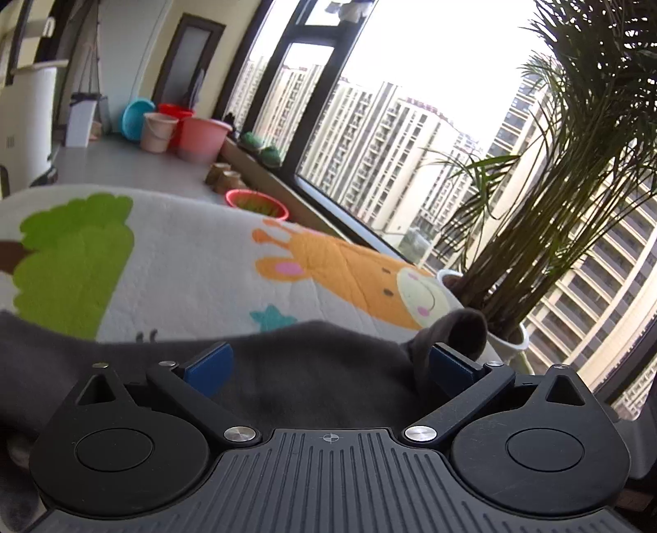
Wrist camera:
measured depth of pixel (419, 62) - 1.24 m.
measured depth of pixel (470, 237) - 0.87 m.
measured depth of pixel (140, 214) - 0.30 m.
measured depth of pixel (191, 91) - 2.20 m.
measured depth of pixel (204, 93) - 2.32 m.
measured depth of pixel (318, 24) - 1.54 m.
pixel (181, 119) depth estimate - 1.95 m.
